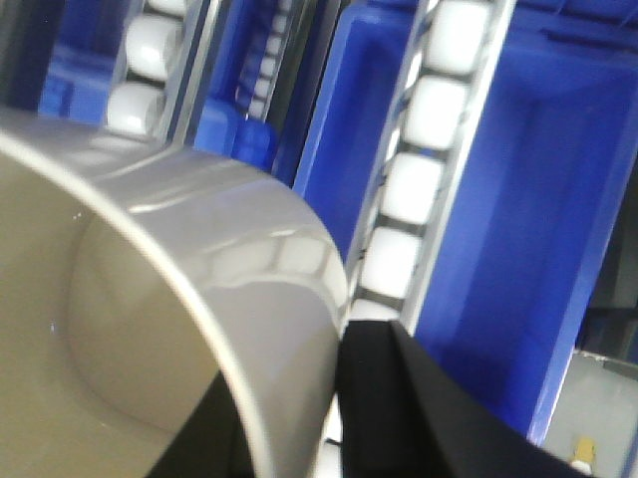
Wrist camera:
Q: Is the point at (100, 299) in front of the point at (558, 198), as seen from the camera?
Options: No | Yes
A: Yes
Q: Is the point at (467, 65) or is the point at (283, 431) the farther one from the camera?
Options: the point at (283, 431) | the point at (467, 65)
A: the point at (467, 65)
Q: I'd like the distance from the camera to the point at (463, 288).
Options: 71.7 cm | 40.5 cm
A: 71.7 cm
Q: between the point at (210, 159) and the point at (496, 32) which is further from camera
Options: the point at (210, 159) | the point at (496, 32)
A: the point at (496, 32)
